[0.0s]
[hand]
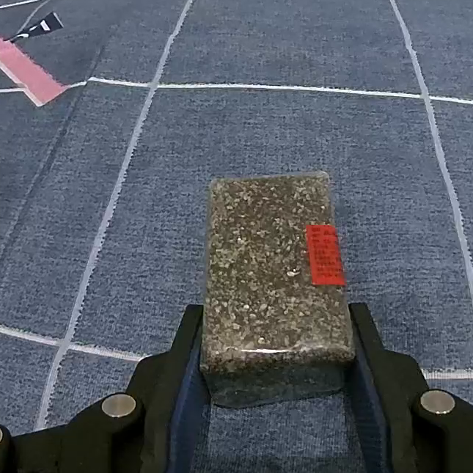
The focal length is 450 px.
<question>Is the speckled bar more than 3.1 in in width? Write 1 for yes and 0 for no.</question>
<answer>0</answer>
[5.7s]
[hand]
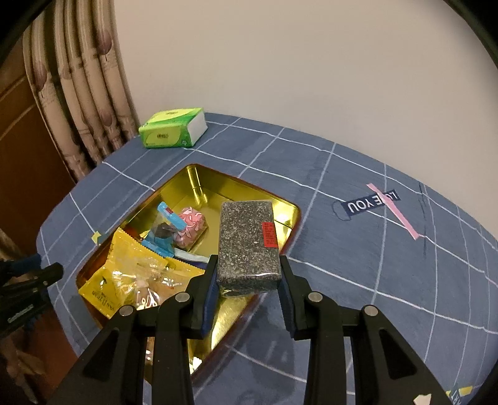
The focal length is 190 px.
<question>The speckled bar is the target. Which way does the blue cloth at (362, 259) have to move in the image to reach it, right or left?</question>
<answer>left</answer>
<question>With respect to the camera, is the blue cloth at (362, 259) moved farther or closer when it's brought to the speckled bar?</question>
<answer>closer</answer>
